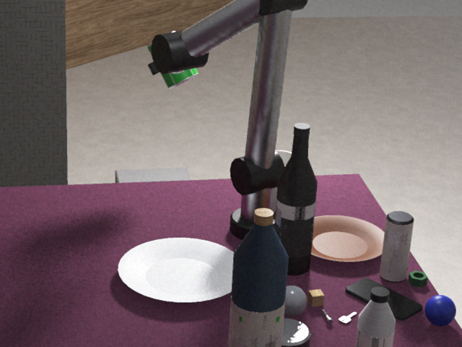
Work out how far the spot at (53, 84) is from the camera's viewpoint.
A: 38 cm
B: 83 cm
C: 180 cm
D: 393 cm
D
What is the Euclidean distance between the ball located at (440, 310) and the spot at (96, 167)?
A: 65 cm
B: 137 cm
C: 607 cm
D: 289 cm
D
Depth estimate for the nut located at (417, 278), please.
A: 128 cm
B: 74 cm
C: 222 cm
C
